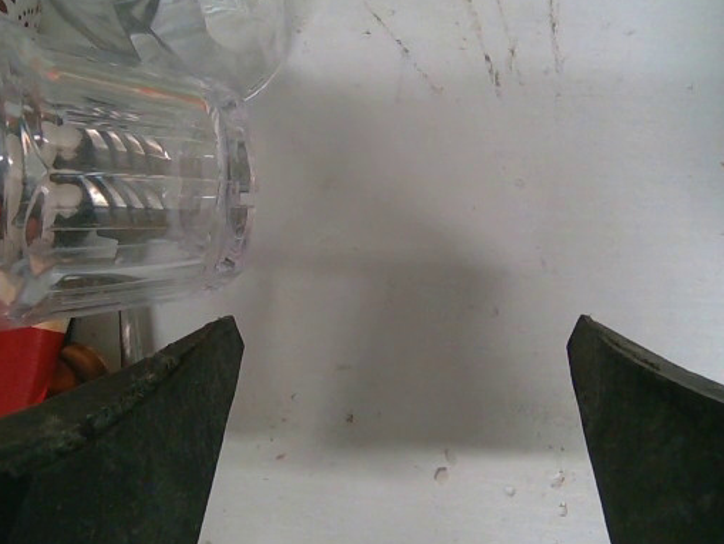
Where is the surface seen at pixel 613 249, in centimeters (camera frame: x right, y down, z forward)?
(8.4, -0.7, 18.3)

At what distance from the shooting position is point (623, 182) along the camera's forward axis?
188 mm

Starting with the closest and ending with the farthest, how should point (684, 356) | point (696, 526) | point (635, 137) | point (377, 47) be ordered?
point (696, 526) → point (684, 356) → point (635, 137) → point (377, 47)

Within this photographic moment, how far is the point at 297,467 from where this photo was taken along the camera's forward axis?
178mm

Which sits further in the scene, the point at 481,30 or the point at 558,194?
the point at 481,30

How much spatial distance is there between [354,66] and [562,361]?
0.432 ft

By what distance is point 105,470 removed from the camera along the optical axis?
0.082m

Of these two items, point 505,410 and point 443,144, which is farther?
point 443,144

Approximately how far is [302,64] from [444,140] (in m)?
0.064

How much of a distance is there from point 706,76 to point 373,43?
0.399ft

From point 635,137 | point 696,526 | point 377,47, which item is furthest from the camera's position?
point 377,47

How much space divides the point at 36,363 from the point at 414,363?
0.115m

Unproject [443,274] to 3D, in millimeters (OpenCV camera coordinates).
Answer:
(27, 1, 188)

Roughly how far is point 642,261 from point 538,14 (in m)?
0.102

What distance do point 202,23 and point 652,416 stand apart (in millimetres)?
179

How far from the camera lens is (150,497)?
9.7cm

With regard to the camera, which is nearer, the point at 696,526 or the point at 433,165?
the point at 696,526

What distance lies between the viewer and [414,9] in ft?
0.711

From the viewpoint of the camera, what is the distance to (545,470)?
0.552 feet

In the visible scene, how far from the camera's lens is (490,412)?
175mm

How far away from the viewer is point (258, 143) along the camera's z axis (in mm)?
208

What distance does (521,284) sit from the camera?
184 millimetres

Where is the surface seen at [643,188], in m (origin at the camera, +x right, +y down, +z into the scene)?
(0.096, -0.028, 0.187)
